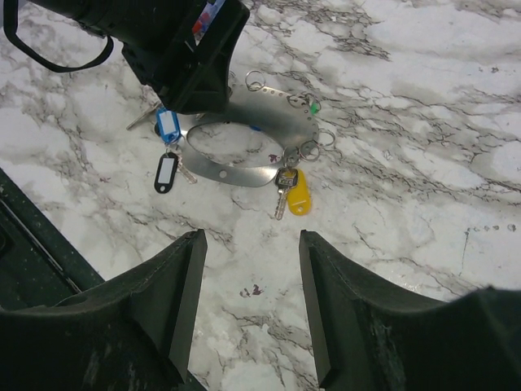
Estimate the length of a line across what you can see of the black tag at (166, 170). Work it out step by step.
Physical span ≈ 4.9 cm
Edge pixels: (161, 193), (171, 152)
Apparent span = √((171 − 161)² + (193 − 152)²) = 42 px
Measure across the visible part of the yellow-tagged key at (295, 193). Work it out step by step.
Physical span ≈ 2.1 cm
Edge pixels: (288, 195), (308, 190)
Apparent span = √((308 − 288)² + (195 − 190)²) = 21 px
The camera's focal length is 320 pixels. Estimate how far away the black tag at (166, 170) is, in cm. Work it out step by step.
Depth = focal length × physical span / apparent span = 320 × 4.9 / 42 = 37.3 cm
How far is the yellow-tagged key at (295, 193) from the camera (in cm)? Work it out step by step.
Depth = focal length × physical span / apparent span = 320 × 2.1 / 21 = 32.0 cm
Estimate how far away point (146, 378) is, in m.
0.078
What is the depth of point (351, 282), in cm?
8.4
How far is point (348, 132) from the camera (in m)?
0.331
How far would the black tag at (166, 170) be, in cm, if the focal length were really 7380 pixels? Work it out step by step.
Depth = focal length × physical span / apparent span = 7380 × 4.9 / 42 = 861.0 cm
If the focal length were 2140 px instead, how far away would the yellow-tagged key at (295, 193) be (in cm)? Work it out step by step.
Depth = focal length × physical span / apparent span = 2140 × 2.1 / 21 = 214.0 cm
